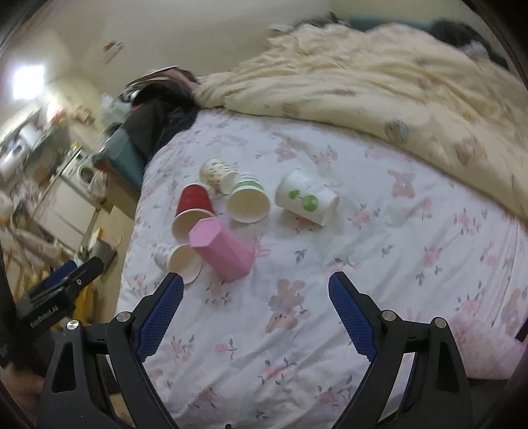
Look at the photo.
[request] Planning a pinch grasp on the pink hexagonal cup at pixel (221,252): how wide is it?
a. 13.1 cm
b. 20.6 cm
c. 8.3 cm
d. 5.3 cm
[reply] d.
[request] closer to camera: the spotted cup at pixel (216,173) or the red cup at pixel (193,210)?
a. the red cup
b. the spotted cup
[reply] a.
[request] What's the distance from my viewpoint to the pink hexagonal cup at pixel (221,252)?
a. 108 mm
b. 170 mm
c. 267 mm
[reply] c.
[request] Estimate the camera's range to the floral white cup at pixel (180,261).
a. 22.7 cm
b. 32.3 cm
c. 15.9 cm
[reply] b.
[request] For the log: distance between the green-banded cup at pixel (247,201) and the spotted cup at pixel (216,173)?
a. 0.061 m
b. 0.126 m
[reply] b.
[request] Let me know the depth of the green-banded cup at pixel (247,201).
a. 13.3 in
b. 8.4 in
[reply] a.
